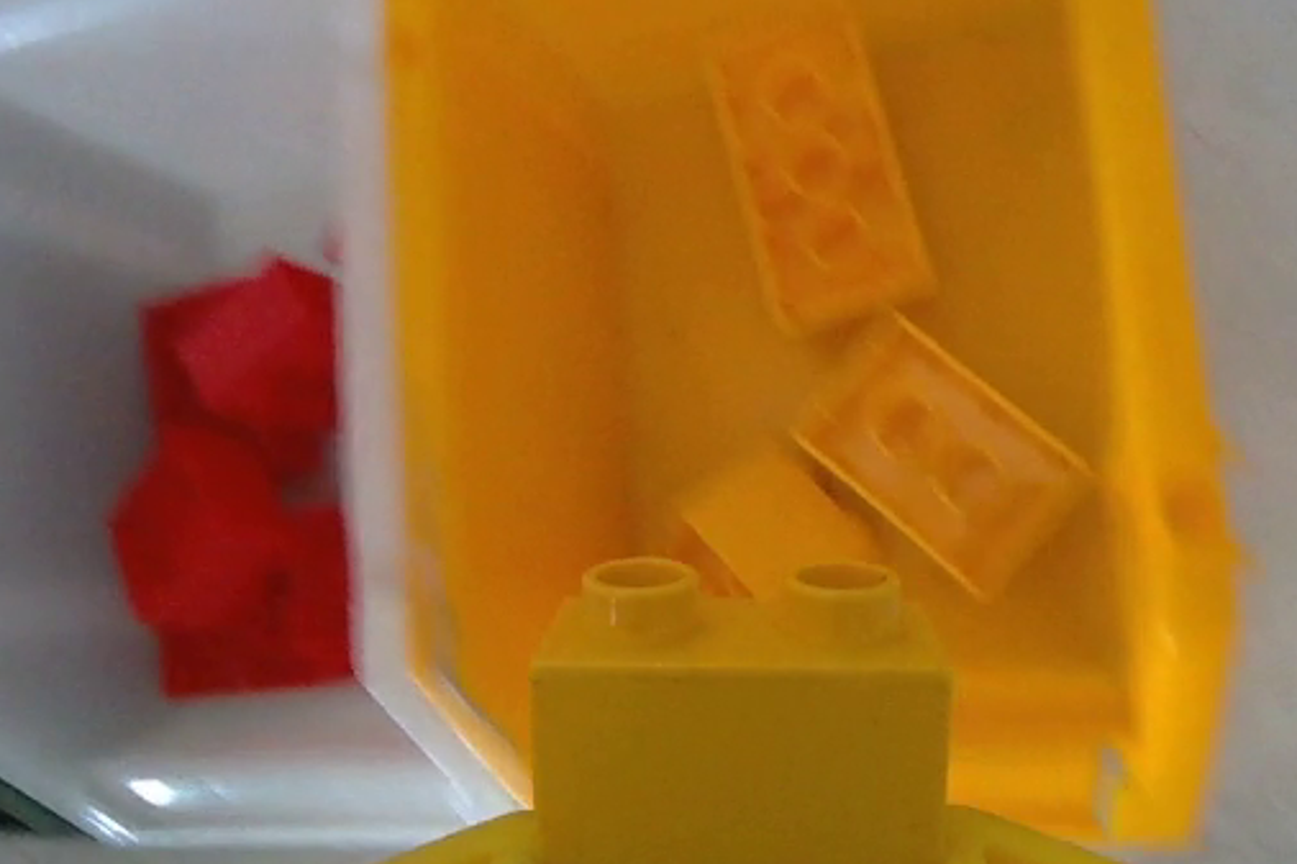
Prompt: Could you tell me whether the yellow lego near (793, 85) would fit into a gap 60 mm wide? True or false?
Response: True.

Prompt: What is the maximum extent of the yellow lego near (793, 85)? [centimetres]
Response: ~6.3 cm.

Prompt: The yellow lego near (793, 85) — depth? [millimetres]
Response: ~205 mm.

